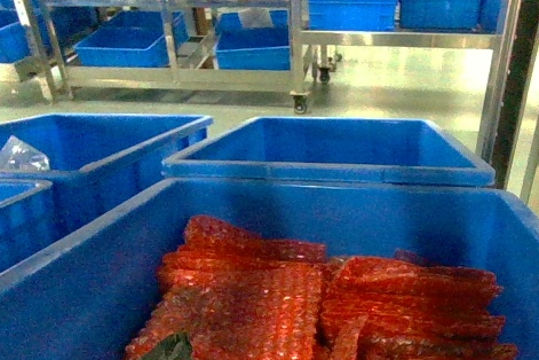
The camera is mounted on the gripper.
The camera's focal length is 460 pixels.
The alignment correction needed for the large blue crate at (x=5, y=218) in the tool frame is 30.2 cm to the left and 11.5 cm down.
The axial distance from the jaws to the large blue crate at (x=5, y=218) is 27.9 cm.
